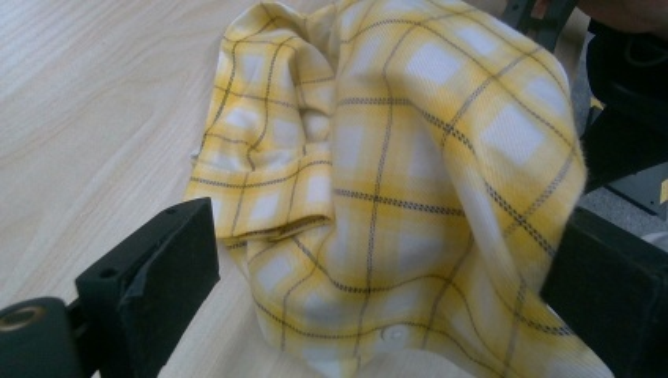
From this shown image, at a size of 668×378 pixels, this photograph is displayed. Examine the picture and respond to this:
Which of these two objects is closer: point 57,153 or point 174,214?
point 174,214

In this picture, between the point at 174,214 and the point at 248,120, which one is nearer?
the point at 174,214

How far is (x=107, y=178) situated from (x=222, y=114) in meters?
0.065

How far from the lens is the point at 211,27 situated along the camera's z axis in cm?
21.6

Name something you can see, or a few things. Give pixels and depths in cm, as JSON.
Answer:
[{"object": "cloth", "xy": [394, 181], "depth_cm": 10.6}]

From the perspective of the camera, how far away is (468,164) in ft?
0.297

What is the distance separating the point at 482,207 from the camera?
0.090 metres

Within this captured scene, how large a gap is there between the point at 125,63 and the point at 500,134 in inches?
7.93

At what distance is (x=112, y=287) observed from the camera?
0.057 m

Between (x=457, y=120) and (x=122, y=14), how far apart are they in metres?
0.213

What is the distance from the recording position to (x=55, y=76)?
0.595 feet

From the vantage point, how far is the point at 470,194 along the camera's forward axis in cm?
9.1

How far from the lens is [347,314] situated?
4.71 inches

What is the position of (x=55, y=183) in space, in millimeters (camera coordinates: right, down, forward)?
(-135, -3, 164)

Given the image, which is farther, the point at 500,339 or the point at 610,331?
the point at 500,339

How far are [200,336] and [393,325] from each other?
8.8cm

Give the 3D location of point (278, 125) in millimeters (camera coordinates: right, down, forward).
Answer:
(-28, -32, 172)

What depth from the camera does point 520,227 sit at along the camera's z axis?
0.080 metres
